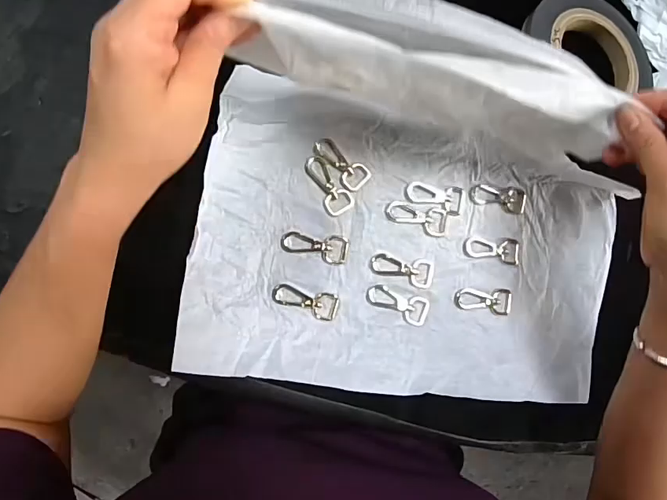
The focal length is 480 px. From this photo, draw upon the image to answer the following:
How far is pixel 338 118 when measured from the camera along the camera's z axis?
357 millimetres

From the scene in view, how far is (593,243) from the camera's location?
0.365m

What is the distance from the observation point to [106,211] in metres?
0.224

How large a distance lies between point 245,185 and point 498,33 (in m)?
0.210

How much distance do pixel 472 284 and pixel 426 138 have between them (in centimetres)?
12.0

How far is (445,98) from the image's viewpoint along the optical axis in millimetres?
276

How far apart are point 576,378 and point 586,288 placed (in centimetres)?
7.7

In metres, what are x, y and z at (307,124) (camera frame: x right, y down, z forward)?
(-0.019, -0.094, 0.356)

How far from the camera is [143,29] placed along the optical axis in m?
0.181

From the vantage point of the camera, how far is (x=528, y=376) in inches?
14.21

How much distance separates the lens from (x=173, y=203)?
33.3 centimetres

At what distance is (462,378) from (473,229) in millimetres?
117

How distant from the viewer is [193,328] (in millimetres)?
321

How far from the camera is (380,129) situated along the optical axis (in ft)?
1.178

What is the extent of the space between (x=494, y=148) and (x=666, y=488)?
0.299m

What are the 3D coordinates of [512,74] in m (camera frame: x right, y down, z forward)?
(0.098, -0.093, 0.235)

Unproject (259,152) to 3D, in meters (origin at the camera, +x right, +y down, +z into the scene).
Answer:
(-0.056, -0.074, 0.357)
